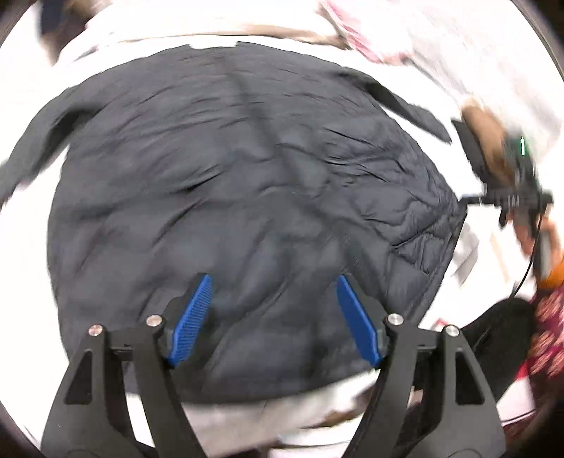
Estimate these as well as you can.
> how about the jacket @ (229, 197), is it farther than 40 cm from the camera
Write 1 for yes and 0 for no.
0
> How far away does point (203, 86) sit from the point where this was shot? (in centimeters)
31.1 cm
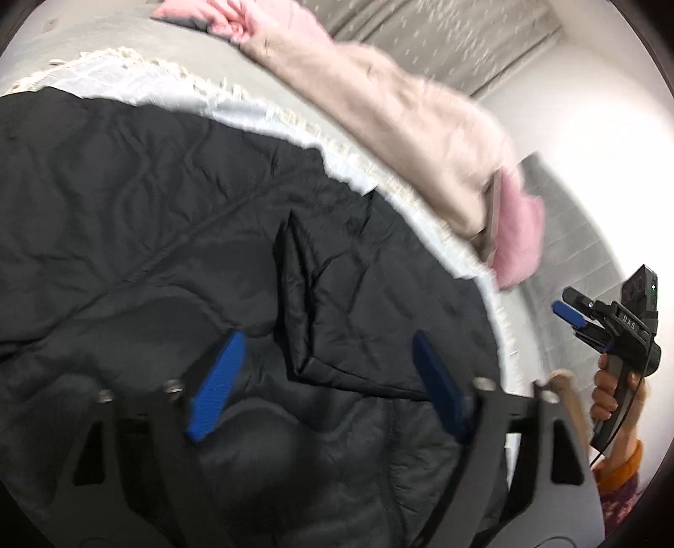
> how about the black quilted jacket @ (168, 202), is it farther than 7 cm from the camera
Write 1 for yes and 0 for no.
1
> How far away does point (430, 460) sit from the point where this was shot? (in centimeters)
18.2 cm
